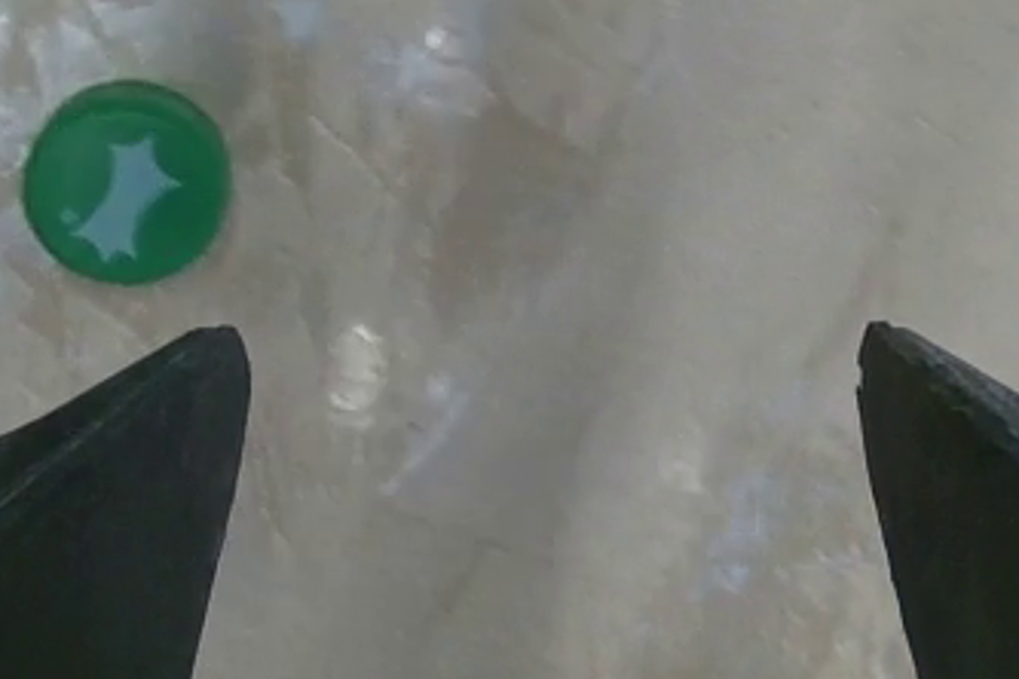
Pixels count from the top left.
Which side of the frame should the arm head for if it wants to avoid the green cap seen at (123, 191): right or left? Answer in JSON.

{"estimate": "right"}

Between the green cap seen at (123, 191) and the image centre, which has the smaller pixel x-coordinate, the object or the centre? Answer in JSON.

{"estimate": "the object"}

